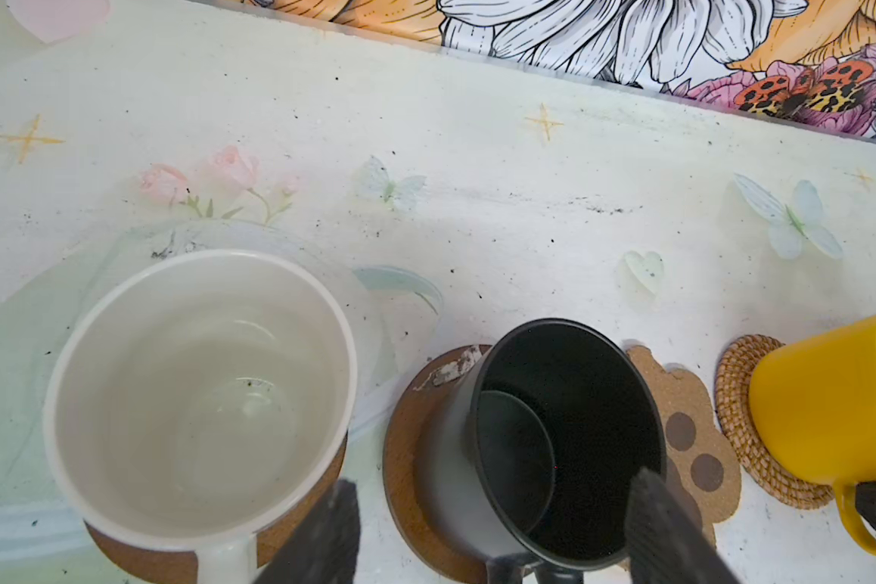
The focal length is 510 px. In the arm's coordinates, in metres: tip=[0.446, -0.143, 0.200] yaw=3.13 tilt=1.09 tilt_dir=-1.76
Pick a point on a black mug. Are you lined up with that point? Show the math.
Black mug: at (542, 435)
Where the gripper would land if lowered vertically: (362, 559)
Error right in the picture: about 0.088 m
Error up in the picture: about 0.054 m
Picture right, in the arm's axes = (cos(yaw), sin(yaw)) = (cos(3.13), sin(3.13)) = (-1.000, 0.012)
Picture up, in the arm's axes = (-sin(yaw), cos(yaw)) = (-0.012, -1.000)
Move = error right * picture right + error up * picture up = 0.088 * (-1.000, 0.012) + 0.054 * (-0.012, -1.000) = (-0.089, -0.053) m
New position = tip + move = (0.446, -0.143) + (-0.089, -0.053) = (0.357, -0.196) m
Length of the move = sqrt((-0.089)^2 + (-0.053)^2) = 0.104 m
Lined up (within 0.02 m)? 0.104 >= 0.02, so no
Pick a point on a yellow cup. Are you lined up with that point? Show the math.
Yellow cup: at (865, 400)
Where the gripper would land if lowered vertically: (362, 559)
Error right in the picture: about 0.239 m
Error up in the picture: about 0.064 m
Picture right, in the arm's axes = (cos(yaw), sin(yaw)) = (cos(3.13), sin(3.13)) = (-1.000, 0.012)
Picture up, in the arm's axes = (-sin(yaw), cos(yaw)) = (-0.012, -1.000)
Move = error right * picture right + error up * picture up = 0.239 * (-1.000, 0.012) + 0.064 * (-0.012, -1.000) = (-0.240, -0.061) m
New position = tip + move = (0.446, -0.143) + (-0.240, -0.061) = (0.206, -0.204) m
Length of the move = sqrt((-0.240)^2 + (-0.061)^2) = 0.248 m
Lined up (within 0.02 m)? 0.248 >= 0.02, so no
